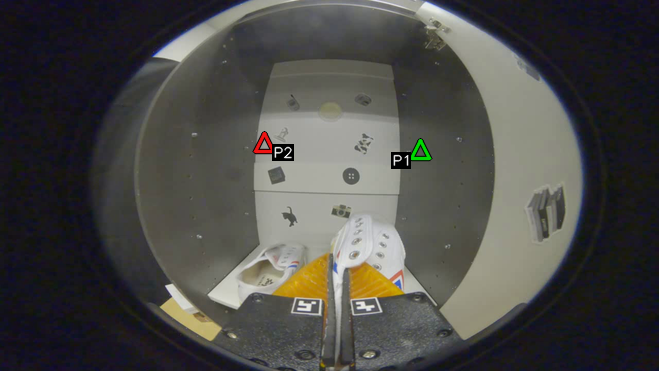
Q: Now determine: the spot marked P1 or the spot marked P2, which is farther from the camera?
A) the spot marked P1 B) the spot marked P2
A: B
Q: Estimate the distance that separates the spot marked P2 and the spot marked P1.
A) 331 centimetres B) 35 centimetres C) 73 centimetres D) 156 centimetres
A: B
